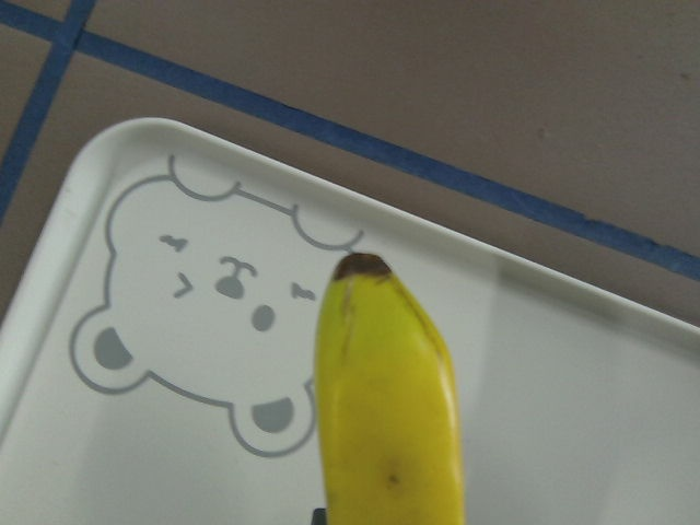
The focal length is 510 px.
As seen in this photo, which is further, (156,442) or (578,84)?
(578,84)

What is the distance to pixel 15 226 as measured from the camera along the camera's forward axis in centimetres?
20.9

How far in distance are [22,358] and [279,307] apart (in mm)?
103

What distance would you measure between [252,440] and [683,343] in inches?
7.09

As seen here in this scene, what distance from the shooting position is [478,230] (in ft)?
0.705

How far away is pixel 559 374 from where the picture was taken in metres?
0.208

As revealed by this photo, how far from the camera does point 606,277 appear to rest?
0.703 feet

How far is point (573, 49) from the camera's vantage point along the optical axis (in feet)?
0.736

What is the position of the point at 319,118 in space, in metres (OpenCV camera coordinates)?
(-0.013, -0.063, 0.218)

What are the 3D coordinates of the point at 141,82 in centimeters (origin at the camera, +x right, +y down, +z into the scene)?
(-8.9, -7.8, 21.7)

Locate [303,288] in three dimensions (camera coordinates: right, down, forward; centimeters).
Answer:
(-1.9, 0.9, 20.8)

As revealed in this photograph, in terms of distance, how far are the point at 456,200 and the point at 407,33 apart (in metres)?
0.077

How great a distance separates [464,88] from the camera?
8.70 inches

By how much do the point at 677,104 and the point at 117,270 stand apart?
0.820ft

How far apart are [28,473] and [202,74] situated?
0.175 metres

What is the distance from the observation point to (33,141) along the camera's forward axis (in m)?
0.213

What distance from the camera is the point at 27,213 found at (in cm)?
21.0

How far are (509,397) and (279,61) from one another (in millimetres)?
171

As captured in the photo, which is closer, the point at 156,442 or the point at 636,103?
the point at 156,442

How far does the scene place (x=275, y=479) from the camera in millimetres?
200
